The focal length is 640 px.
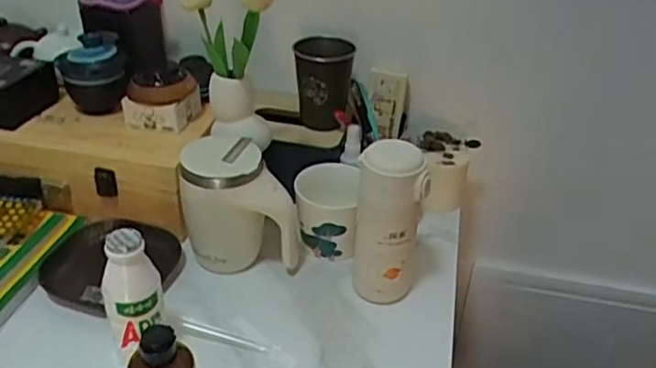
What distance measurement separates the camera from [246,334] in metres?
0.653

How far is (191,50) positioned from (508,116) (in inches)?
16.51

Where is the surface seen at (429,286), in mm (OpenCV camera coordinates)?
(117, 119, 739)

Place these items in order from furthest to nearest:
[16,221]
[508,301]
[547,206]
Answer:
1. [508,301]
2. [547,206]
3. [16,221]

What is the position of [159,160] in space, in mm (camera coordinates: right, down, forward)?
(-192, -27, 729)

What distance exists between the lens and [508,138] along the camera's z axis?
894 mm

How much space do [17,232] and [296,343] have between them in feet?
1.130

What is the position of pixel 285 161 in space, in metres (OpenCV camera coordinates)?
(-0.054, -0.028, 0.804)

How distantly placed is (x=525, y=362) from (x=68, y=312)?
75.4 cm

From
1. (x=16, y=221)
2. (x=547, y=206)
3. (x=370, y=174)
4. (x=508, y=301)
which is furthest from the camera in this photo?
(x=508, y=301)

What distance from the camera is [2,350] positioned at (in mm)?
626

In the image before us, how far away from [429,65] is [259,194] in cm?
26.3

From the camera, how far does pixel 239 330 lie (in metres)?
0.657

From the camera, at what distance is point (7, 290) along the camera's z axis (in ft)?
2.213

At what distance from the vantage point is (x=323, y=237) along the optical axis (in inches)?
29.02

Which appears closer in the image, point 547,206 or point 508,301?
point 547,206

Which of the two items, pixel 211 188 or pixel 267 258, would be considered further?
pixel 267 258

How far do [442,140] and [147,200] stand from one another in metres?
0.385

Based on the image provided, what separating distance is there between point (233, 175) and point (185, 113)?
0.548 ft

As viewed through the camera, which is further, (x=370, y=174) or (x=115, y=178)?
(x=115, y=178)

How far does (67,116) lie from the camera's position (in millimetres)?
807

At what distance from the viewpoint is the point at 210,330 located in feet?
2.145

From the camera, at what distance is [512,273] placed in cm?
99.0
